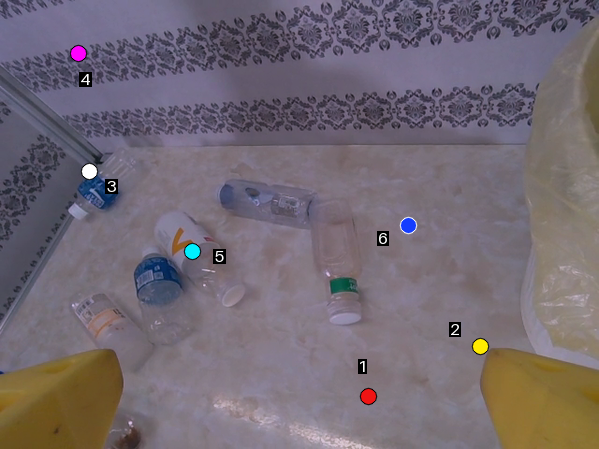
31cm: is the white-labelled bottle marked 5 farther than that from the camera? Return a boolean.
True
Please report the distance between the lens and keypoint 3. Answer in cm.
89.2cm.
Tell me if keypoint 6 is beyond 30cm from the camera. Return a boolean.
True
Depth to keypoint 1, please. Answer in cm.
42.0cm.
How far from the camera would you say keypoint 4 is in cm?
60.2cm.
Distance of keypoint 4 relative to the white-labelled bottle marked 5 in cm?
39.4cm.
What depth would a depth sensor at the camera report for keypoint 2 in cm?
40.8cm.
